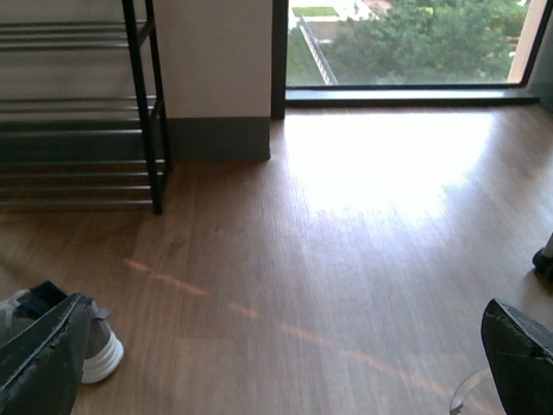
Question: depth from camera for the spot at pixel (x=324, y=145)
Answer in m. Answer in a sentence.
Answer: The spot at pixel (x=324, y=145) lies at roughly 1.30 meters from the camera.

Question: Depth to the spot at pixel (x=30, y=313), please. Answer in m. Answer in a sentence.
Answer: From the lens, the spot at pixel (x=30, y=313) is about 0.65 meters away.

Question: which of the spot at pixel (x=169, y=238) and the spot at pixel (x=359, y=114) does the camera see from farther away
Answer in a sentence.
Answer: Between the spot at pixel (x=169, y=238) and the spot at pixel (x=359, y=114), the object deeper in the scene is the spot at pixel (x=359, y=114).

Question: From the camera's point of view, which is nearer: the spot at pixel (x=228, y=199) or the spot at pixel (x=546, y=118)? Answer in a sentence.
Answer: The spot at pixel (x=228, y=199) and the spot at pixel (x=546, y=118) differ in depth, and the closer of them is the spot at pixel (x=228, y=199).

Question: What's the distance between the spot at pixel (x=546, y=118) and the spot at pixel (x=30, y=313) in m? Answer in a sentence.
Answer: The estimated distance from the spot at pixel (x=30, y=313) to the spot at pixel (x=546, y=118) is 1.48 meters.

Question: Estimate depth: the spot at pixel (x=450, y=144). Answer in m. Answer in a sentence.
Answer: The distance between the camera and the spot at pixel (x=450, y=144) comes out to 1.31 meters.

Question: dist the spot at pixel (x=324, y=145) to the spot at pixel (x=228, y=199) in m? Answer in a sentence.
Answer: As the crow flies, the spot at pixel (x=324, y=145) to the spot at pixel (x=228, y=199) is 0.36 meters.

